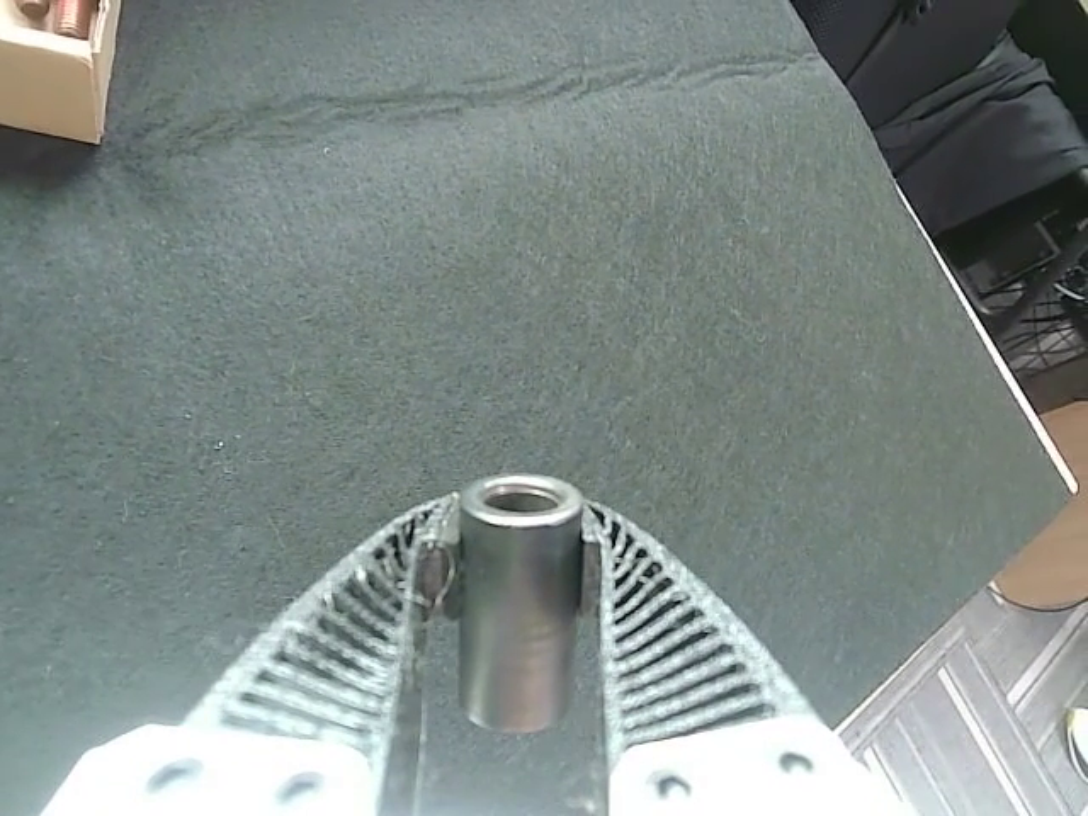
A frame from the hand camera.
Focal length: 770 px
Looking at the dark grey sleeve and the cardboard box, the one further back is the cardboard box.
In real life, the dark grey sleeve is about 4 cm long.
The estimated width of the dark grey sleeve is 2 cm.
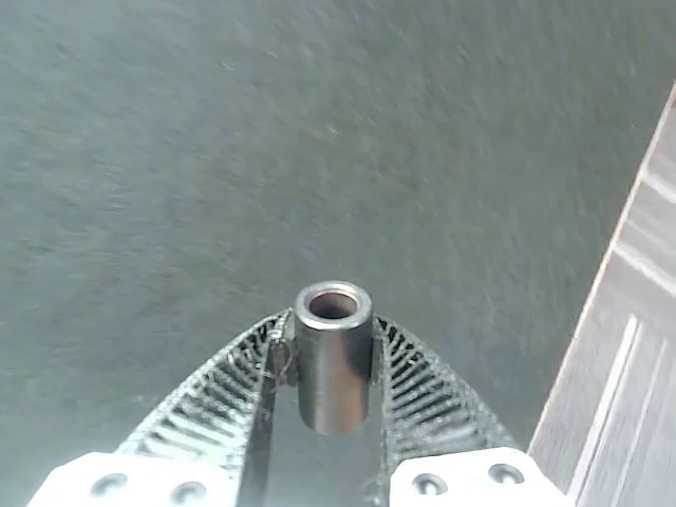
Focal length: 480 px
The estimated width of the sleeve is 2 cm.
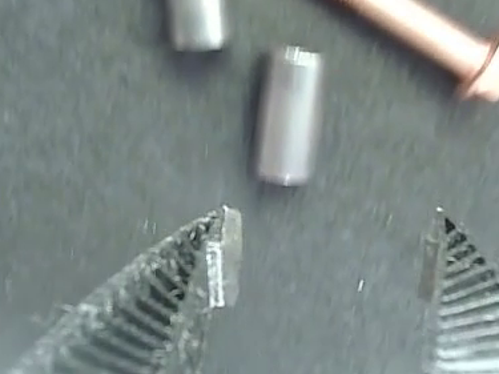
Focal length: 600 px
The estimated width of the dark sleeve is 2 cm.
